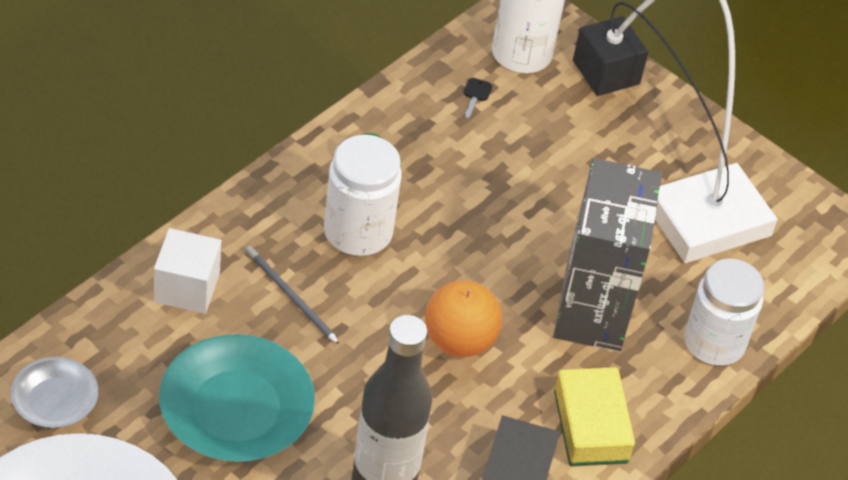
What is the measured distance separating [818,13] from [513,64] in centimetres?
133.8

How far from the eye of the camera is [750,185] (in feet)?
7.374

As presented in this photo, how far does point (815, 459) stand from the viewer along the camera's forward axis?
2989mm

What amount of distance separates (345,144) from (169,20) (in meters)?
1.340

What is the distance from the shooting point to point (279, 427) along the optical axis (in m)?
2.023

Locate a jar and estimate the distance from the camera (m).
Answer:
(362,195), 2.101 m

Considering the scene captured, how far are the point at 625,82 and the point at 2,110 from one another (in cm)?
122.3

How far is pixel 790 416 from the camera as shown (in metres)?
3.031

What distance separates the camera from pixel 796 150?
3355 mm

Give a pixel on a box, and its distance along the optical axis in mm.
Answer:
(608, 254), 2025 mm

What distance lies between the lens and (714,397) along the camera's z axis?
210.7 cm

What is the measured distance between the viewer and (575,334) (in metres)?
2.121

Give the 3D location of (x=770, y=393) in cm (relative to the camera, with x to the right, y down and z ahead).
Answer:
(48.0, 21.3, 305.3)

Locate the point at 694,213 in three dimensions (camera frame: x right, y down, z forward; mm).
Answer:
(272, -27, 2215)

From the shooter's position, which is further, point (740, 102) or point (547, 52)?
point (740, 102)

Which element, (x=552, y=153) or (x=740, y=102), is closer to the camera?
(x=552, y=153)

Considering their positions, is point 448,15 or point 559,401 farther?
point 448,15

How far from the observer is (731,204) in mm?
2228

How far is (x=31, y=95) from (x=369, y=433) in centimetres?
150.8
